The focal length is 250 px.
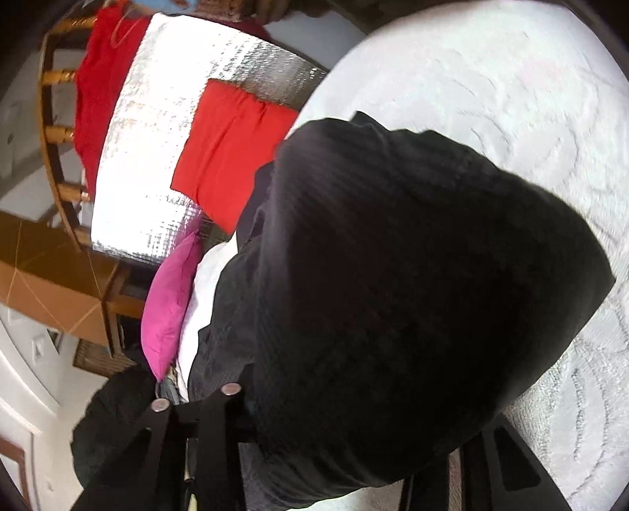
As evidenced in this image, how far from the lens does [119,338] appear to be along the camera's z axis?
32.18 inches

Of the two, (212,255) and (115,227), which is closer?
(212,255)

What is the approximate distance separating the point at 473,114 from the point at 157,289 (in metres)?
0.720

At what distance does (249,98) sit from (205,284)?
0.497 meters

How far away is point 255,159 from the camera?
1.826 feet

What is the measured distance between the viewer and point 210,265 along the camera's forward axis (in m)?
0.563

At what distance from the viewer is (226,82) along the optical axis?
576mm

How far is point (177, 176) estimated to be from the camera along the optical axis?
0.715m

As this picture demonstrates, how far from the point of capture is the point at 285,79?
630 mm

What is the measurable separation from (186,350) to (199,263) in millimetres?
243

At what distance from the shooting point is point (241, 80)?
0.600m

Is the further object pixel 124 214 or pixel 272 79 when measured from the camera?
pixel 124 214

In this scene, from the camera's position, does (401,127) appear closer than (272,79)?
Yes

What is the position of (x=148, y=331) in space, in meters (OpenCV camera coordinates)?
(-0.469, 0.201, 0.548)

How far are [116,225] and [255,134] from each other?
0.719 meters

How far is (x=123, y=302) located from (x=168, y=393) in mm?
433

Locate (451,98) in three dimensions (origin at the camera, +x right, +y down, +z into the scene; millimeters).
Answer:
(86, -103, 114)

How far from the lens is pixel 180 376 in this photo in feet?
2.003

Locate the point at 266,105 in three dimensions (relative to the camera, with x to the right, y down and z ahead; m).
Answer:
(-0.124, -0.386, 0.536)

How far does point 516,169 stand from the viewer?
7.4 centimetres

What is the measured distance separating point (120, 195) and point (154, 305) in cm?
51.6

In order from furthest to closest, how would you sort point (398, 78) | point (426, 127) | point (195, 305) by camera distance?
1. point (195, 305)
2. point (398, 78)
3. point (426, 127)

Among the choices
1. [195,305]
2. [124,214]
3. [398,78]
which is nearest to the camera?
[398,78]
